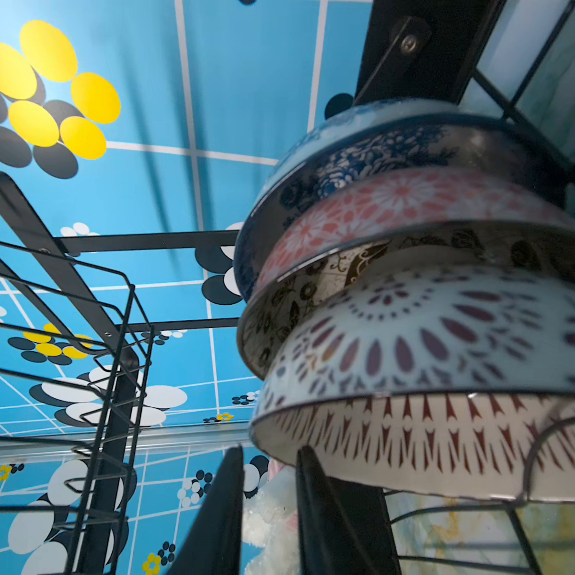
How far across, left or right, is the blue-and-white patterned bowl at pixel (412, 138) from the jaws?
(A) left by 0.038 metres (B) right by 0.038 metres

(B)

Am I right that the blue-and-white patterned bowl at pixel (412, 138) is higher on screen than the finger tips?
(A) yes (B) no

(A)

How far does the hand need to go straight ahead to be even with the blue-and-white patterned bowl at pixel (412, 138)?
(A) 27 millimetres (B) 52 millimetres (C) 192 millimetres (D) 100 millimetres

(A)

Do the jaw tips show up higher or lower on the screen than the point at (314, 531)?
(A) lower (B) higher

(B)

